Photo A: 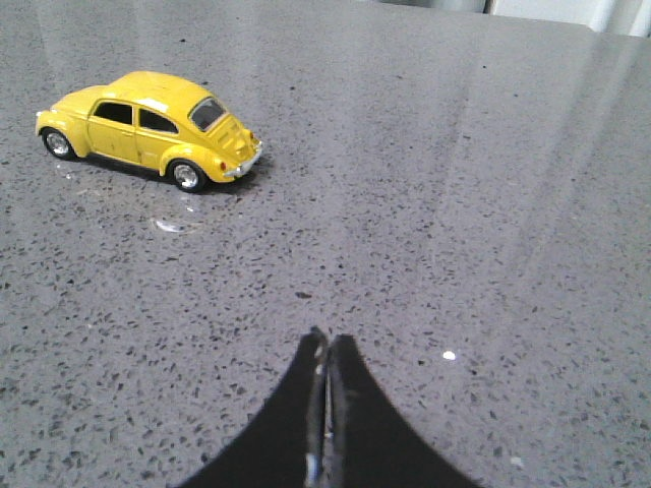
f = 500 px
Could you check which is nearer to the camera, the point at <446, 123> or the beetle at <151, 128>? the beetle at <151, 128>
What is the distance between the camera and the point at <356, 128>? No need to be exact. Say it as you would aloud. thirty-one centimetres
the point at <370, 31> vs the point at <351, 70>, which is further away the point at <370, 31>
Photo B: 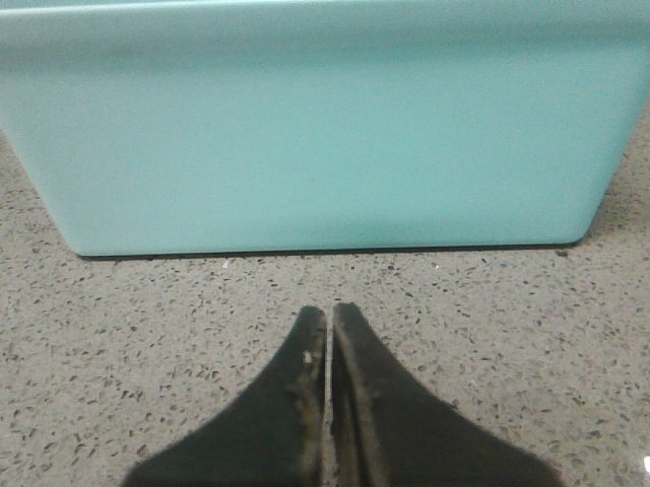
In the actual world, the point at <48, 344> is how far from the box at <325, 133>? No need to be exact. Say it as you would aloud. thirteen centimetres
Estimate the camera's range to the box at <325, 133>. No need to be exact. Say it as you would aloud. eighteen centimetres
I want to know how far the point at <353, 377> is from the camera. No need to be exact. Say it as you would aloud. eight centimetres
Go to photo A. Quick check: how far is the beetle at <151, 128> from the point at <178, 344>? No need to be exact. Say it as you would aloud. eleven centimetres
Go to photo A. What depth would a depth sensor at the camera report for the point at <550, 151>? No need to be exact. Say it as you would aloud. thirty-one centimetres
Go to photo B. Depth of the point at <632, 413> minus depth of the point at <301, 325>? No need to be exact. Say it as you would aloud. five centimetres
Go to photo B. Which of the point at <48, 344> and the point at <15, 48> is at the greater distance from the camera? the point at <48, 344>
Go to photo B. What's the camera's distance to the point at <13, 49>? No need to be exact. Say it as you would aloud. sixteen centimetres
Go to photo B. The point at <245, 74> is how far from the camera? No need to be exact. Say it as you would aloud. seventeen centimetres
